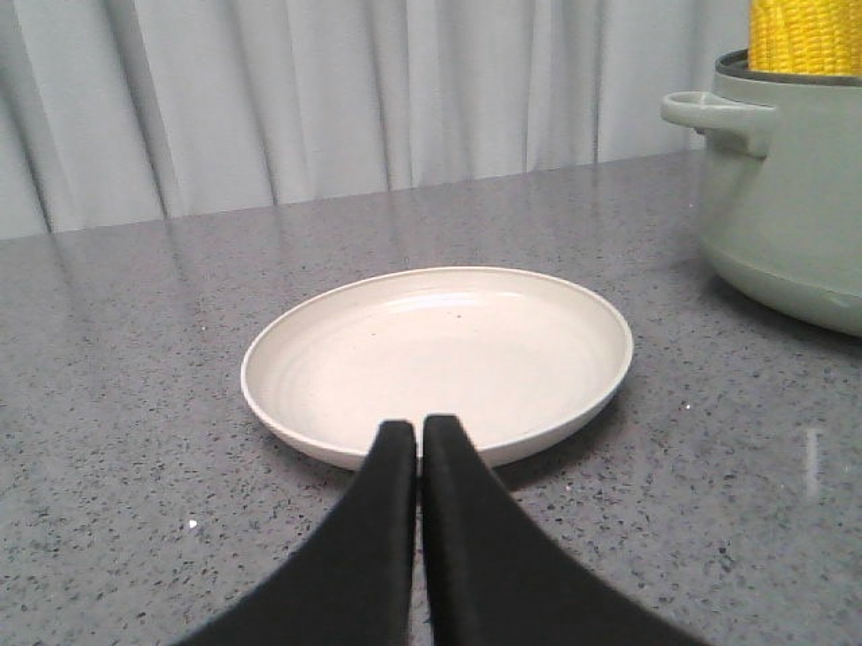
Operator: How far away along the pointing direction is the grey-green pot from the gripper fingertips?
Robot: 21.5 centimetres.
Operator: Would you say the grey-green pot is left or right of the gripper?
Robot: Right.
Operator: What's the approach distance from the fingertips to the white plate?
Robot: 22.7 centimetres.
